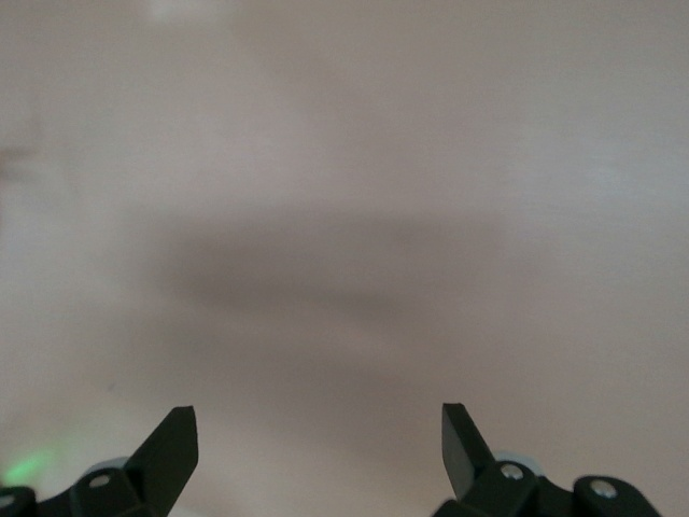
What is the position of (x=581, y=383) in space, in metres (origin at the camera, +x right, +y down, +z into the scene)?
(0.251, 0.133, 0.443)

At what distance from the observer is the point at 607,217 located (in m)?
0.41

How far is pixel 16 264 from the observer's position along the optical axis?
76.4cm

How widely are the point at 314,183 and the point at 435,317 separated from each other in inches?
8.64

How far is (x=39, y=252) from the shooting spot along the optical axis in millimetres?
735

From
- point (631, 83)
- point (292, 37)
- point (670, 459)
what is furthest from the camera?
point (292, 37)

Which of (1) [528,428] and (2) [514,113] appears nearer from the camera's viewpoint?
(2) [514,113]

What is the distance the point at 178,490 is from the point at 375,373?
41.5 centimetres

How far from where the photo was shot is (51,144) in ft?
2.23

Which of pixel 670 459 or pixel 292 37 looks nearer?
pixel 670 459

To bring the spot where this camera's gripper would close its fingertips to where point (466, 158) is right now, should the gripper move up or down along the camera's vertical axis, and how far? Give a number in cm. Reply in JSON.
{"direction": "up", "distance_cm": 17.0}

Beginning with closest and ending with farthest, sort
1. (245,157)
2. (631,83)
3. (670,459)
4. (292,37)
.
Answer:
(631,83)
(670,459)
(292,37)
(245,157)

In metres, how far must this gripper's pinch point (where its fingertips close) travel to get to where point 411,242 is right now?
0.34

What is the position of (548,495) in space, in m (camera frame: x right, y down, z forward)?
(0.049, 0.058, 0.101)

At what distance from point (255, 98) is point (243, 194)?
0.407 ft

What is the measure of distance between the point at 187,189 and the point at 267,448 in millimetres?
394

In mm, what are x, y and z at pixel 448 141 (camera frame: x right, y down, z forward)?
(111, -130, 457)

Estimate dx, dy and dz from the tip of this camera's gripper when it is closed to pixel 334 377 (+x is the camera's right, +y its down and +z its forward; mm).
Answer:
(-6, 96, 388)

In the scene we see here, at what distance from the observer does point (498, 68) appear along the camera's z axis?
0.43 m

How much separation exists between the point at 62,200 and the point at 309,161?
0.46 metres

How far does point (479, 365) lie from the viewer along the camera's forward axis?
479 millimetres

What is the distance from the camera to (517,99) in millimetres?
428

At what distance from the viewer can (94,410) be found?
74.6 cm

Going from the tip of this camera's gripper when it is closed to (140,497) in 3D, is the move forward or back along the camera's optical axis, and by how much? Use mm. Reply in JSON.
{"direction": "back", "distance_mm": 55}

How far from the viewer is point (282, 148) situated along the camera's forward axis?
20.86 inches

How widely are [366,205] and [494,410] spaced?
283 millimetres

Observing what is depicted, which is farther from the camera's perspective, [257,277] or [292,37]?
[257,277]
